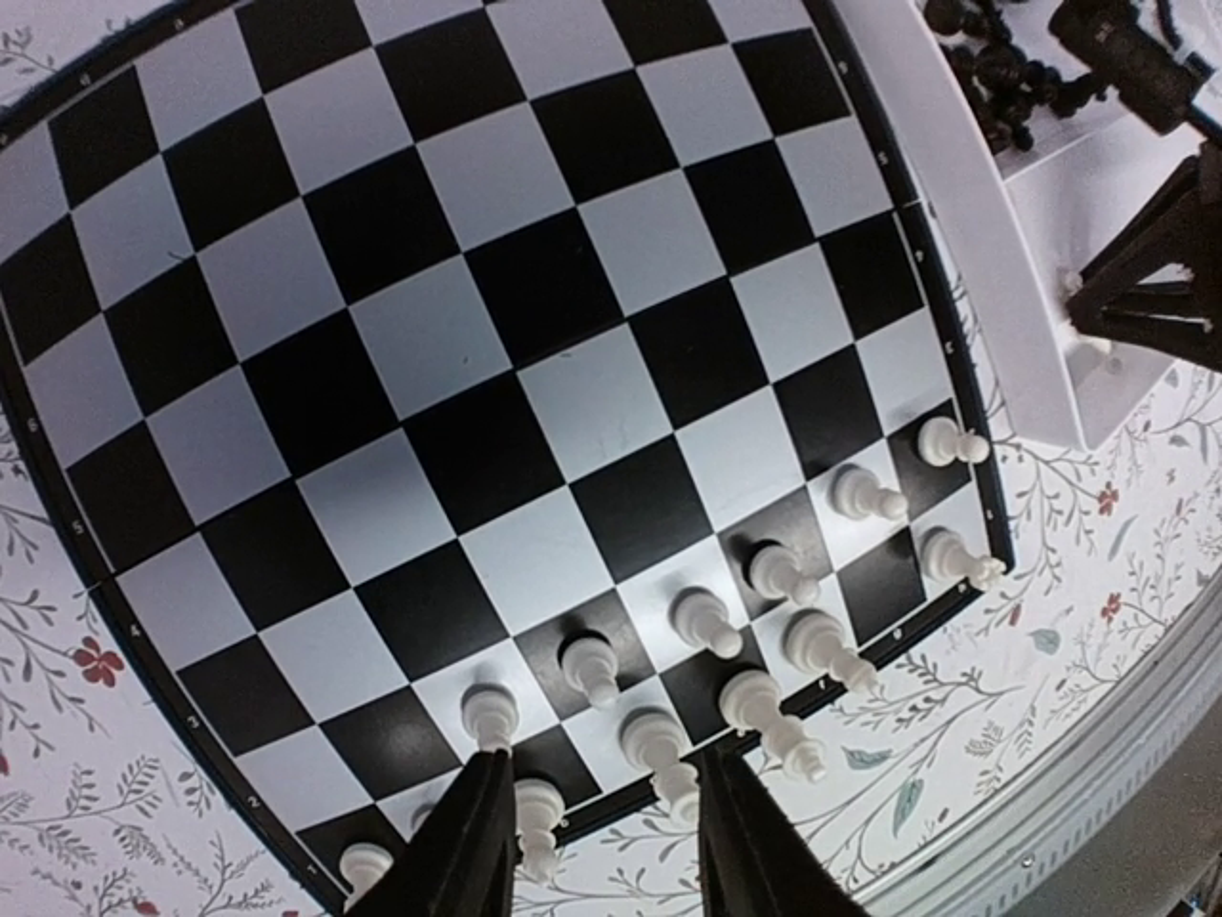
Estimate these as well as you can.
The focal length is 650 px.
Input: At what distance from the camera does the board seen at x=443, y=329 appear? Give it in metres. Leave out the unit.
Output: 0.155
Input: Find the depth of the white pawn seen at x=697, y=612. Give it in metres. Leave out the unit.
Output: 0.174
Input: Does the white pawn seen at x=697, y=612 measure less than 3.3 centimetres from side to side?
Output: yes
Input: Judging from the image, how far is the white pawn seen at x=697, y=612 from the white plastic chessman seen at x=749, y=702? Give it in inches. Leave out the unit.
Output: 1.3
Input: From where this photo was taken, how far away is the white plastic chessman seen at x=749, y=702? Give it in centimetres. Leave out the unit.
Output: 17.8
